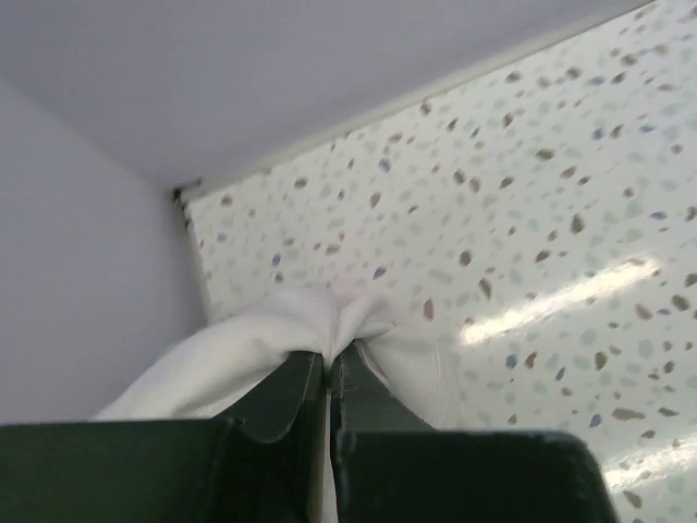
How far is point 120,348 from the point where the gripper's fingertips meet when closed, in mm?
377

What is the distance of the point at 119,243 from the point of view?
1.630ft

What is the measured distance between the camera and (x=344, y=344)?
121 millimetres

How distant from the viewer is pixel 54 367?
35.3 centimetres

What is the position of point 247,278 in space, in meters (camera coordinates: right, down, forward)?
(-0.149, 0.018, 0.586)

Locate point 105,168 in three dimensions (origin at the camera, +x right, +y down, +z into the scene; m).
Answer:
(-0.311, -0.120, 0.521)

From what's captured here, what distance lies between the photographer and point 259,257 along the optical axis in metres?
0.591

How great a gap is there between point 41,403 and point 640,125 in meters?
0.705

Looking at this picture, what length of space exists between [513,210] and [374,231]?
18.0cm

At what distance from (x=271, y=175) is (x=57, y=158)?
264 mm

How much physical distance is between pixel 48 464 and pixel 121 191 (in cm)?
59.0

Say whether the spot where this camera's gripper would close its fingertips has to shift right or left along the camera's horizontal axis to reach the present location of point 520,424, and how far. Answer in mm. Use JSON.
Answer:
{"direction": "right", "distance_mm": 192}

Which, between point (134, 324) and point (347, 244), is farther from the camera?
point (347, 244)

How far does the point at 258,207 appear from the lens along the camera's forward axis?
0.613 metres

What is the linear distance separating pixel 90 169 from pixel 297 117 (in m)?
0.268

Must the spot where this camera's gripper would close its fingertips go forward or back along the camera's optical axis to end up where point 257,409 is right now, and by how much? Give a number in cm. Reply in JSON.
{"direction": "back", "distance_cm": 7.0}

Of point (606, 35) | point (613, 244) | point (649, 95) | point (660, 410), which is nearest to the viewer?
point (660, 410)

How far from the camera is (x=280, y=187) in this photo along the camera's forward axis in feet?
2.016

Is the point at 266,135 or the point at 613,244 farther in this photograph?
the point at 266,135

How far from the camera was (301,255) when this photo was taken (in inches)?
22.81

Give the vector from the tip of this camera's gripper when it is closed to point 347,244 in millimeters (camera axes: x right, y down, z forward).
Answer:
(-2, -52, 422)

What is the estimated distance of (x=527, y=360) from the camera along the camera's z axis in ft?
1.598

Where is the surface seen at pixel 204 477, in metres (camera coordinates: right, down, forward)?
(-0.011, 0.016, 0.032)

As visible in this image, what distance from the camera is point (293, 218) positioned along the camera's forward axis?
1.960ft

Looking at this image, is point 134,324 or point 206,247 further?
point 206,247

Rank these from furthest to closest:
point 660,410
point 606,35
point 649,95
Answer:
point 606,35, point 649,95, point 660,410

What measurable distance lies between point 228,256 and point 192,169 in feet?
0.466
